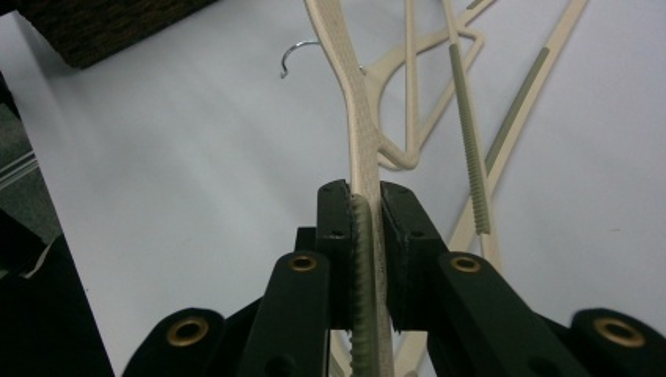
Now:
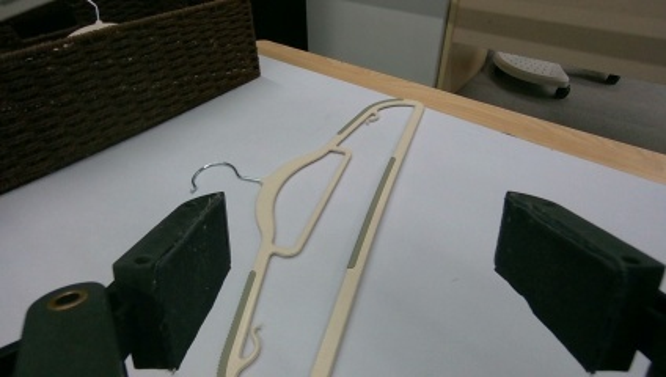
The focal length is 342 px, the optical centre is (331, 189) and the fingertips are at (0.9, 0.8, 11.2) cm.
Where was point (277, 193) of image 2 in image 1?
[385, 84]
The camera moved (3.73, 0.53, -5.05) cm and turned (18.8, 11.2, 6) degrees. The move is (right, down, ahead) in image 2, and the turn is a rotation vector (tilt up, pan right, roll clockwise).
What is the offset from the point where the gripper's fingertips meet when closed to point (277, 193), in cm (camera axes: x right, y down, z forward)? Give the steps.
In image 1: (385, 84)
Lens distortion: small
With the camera's turn undone = (385, 84) rotated by (-18.8, -11.2, -6) degrees = (311, 199)
Disparity in x = 311 - 277 = 34 px
Pixels from centre = 311 - 331 = -20 px
Depth = (focal length · move right - pixels from centre · move ahead) / disparity = (342 · 3.73 - (-20) · (-5.05)) / 34 = (1275.66 - 101) / 34 = 1174.66 / 34 = 34.5 cm
Right of the camera = (x - centre x) · depth / focal length = (277 - 331) · 34.5 / 342 = -5.4 cm
Down from the camera = (y - centre y) · depth / focal length = (193 - 189) · 34.5 / 342 = 0.4 cm
From the fingertips = (right, down, depth) - fingertips = (-5.4, 0.4, 34.5) - (0.9, 0.8, 11.2) = (-6.3, -0.4, 23.3) cm
Would the fingertips close on that exact spot? no
